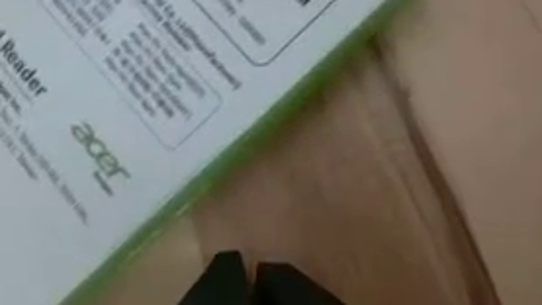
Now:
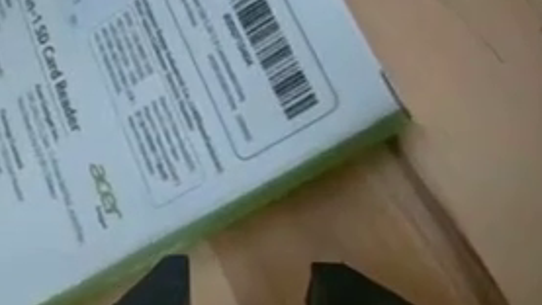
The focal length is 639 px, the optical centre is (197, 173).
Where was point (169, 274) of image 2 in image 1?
on the gripper
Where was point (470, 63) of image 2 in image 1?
[505, 24]
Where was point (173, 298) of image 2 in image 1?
on the gripper
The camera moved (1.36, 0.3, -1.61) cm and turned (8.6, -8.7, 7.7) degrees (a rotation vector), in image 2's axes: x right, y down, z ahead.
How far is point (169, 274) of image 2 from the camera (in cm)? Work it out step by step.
Match in image 1: it moves with the camera, so can't triangulate
Estimated depth: about 9.7 cm
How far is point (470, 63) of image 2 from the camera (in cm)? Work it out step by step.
Match in image 1: (505, 24)
Lens distortion: small
Without the rotation = (505, 24) rotated by (-8.6, 8.7, -7.7) degrees = (605, 65)
Shift in x = 605 - 470 = 135 px
Pixels from centre = 605 - 197 = 408 px
Depth = (focal length * move right - pixels from centre * move ahead) / shift = (639 * 1.36 - 408 * (-1.61)) / 135 = (869.04 - (-656.88)) / 135 = 1525.92 / 135 = 11.3 cm
